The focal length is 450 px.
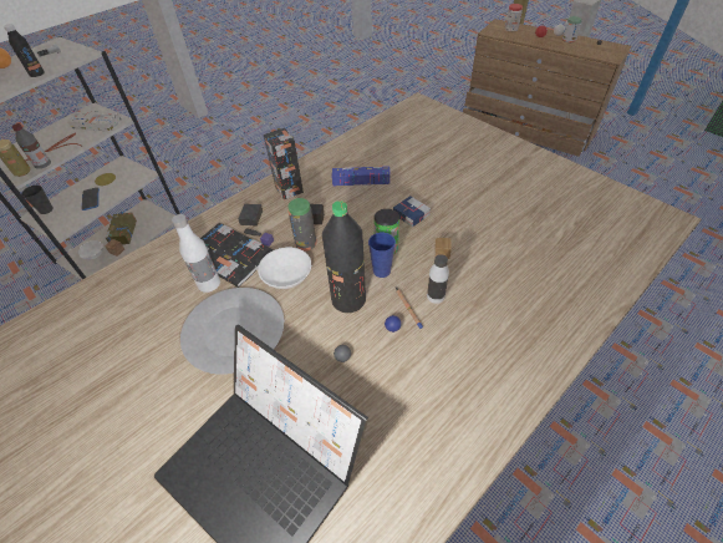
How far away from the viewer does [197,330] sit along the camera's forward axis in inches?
42.79

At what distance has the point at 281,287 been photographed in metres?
1.124

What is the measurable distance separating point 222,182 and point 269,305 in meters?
1.659

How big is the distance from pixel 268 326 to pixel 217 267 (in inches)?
9.99

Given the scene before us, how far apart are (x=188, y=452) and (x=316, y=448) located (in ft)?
0.861

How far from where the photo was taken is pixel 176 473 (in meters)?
0.868

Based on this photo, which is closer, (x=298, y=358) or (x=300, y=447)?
(x=300, y=447)

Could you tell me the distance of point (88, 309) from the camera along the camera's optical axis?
1.154 meters

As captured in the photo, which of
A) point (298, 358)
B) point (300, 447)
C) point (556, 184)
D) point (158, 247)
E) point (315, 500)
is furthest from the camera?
point (556, 184)

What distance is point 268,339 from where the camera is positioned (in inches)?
41.78

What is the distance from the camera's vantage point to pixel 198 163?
269.4 centimetres

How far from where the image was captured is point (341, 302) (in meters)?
1.084

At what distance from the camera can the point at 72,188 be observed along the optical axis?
210.2 cm

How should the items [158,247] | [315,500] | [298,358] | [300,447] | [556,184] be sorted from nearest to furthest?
[315,500], [300,447], [298,358], [158,247], [556,184]

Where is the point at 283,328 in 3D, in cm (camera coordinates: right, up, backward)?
(-18.8, -13.6, -107.5)

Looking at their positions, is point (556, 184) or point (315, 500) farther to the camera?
point (556, 184)

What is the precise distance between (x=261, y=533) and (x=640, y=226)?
123.0cm

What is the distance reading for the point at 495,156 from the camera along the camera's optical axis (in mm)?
1512

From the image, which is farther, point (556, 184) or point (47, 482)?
point (556, 184)

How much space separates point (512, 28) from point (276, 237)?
6.762 ft

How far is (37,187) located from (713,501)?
2.794 m

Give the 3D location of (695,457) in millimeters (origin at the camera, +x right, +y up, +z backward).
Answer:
(1118, -624, -1500)

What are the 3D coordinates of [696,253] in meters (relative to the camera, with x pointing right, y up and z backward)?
(1.556, 0.083, -2.087)
